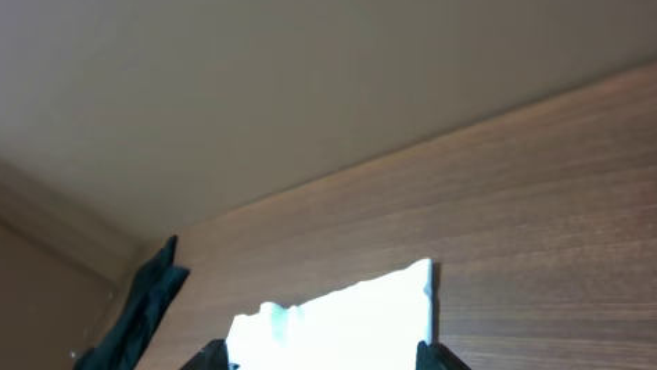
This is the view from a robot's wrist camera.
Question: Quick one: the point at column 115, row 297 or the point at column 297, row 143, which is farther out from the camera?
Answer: The point at column 115, row 297.

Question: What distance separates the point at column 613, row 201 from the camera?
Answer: 32.0 centimeters.

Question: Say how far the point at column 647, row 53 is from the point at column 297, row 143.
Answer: 38.4 centimeters.

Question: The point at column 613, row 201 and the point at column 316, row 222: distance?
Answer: 34.2 centimeters.

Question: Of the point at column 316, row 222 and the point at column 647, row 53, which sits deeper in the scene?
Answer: The point at column 316, row 222.

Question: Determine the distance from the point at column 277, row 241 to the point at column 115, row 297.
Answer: 57.7 centimeters.

